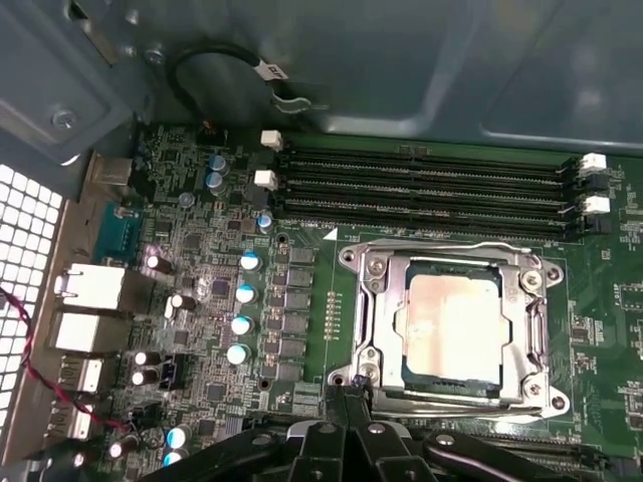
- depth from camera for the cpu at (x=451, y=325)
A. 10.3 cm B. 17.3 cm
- B
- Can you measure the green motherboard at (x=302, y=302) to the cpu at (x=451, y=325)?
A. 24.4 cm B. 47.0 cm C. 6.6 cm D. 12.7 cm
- C
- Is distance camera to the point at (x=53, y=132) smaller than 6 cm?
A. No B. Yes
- A
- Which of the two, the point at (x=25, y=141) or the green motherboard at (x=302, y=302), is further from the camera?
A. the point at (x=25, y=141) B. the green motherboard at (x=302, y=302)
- B
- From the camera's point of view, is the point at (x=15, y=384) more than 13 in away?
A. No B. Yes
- A
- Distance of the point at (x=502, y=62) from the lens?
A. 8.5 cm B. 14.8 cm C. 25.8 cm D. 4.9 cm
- B
